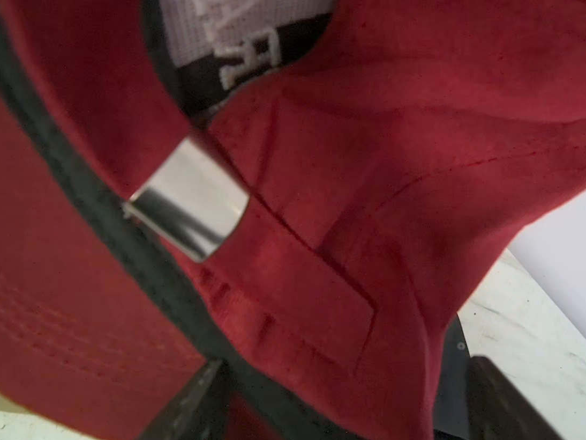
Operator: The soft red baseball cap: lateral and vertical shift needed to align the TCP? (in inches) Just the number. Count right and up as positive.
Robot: [1.6, 3.3]
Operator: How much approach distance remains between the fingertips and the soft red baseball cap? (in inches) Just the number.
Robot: 0.4
